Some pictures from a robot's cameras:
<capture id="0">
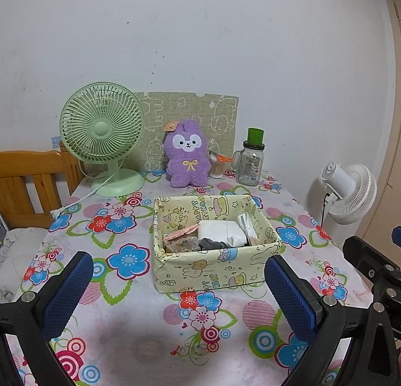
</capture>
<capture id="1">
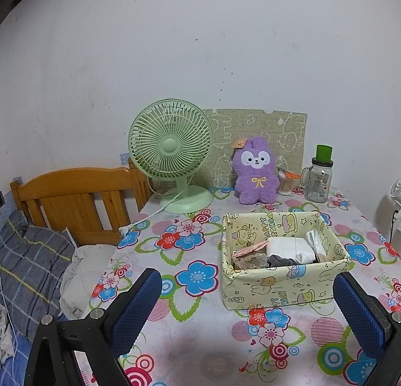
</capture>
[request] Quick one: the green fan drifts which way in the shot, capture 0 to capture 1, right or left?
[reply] right
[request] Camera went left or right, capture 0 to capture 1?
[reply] left
